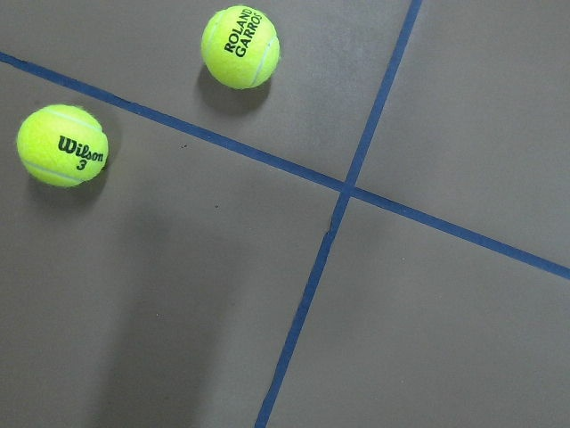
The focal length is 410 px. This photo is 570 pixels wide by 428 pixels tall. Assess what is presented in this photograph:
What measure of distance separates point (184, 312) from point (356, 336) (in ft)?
0.52

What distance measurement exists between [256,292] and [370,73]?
9.37 inches

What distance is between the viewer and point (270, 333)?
377 mm

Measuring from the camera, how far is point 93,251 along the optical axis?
0.38m

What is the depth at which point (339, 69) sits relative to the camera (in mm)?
402

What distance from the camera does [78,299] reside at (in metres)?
0.37

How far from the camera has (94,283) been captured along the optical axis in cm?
37.5

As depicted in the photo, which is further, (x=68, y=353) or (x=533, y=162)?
(x=533, y=162)

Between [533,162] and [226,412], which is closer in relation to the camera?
[226,412]

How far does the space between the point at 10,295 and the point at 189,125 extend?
0.22 meters

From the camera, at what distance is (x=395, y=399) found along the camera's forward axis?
37.7cm

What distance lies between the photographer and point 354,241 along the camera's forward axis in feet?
1.27

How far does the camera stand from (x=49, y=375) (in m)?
0.37

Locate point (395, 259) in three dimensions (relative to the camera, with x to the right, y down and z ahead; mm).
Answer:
(103, 44, 388)

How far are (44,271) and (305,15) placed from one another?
0.34 m

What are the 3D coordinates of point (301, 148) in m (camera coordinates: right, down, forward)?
(0.015, -0.061, 0.393)

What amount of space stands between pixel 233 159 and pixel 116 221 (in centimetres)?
12.3

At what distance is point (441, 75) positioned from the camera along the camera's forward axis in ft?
1.33

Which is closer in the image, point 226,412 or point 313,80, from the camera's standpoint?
point 226,412

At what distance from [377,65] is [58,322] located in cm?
38.3

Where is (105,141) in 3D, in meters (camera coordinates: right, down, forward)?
(-0.156, -0.061, 0.355)
